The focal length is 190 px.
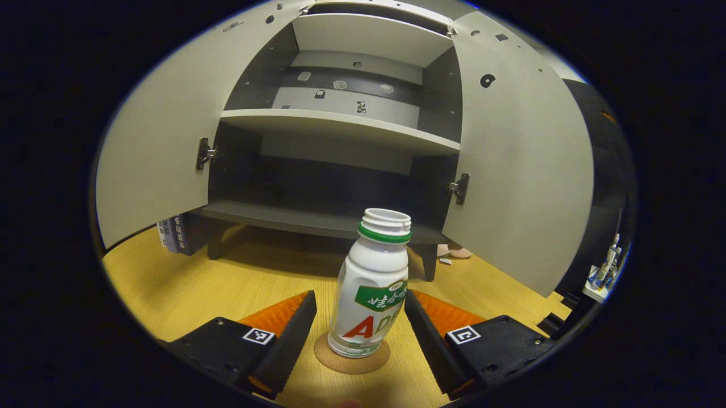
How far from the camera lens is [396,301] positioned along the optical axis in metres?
0.12

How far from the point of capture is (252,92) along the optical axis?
29.2 cm

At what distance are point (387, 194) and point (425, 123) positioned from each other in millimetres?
282

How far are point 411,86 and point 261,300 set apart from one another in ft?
2.57

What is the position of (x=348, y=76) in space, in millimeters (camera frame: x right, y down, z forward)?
(-47, -498, 458)

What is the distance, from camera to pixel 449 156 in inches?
13.31

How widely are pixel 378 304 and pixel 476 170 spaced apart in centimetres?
27.6

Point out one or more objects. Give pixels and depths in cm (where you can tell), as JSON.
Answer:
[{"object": "wooden desk", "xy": [227, 283], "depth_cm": 22.5}, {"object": "bottle", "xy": [371, 286], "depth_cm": 11.0}, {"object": "round cork coaster", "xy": [351, 366]}, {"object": "open cabinet", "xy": [341, 127], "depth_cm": 29.3}]

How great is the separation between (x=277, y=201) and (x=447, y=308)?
380 mm

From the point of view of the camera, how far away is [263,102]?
38.1 cm

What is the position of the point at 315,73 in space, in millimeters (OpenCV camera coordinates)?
(-159, -512, 438)

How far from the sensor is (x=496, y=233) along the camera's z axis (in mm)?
204

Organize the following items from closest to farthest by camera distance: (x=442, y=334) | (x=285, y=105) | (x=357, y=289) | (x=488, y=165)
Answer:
(x=442, y=334) < (x=357, y=289) < (x=488, y=165) < (x=285, y=105)

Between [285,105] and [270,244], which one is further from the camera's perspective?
[285,105]

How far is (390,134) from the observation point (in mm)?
291

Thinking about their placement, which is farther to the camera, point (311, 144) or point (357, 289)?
point (311, 144)

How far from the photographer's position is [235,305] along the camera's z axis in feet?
0.62

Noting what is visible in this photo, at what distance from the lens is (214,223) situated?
0.872 feet
